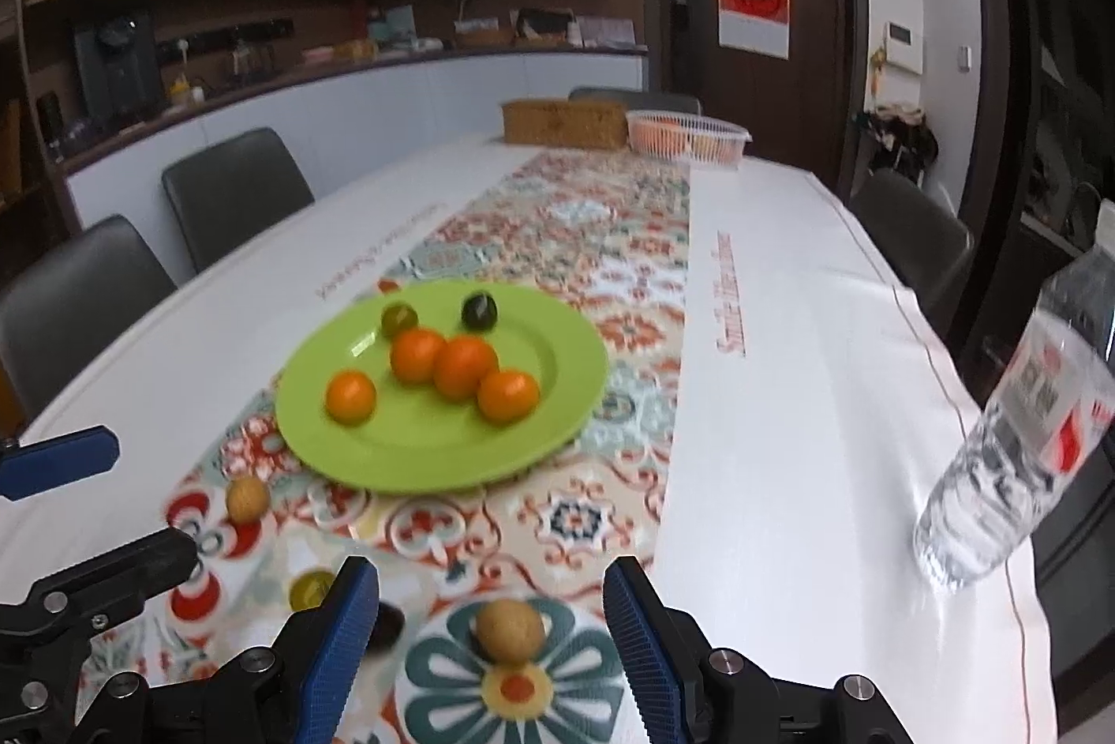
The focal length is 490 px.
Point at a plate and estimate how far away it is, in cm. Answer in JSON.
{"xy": [420, 441], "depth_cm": 28.1}
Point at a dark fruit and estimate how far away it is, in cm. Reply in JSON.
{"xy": [477, 309], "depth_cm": 34.7}
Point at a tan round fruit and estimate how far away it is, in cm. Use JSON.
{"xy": [507, 629], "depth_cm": 17.5}
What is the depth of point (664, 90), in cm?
158.8
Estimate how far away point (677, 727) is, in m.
0.061
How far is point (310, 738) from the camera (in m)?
0.059
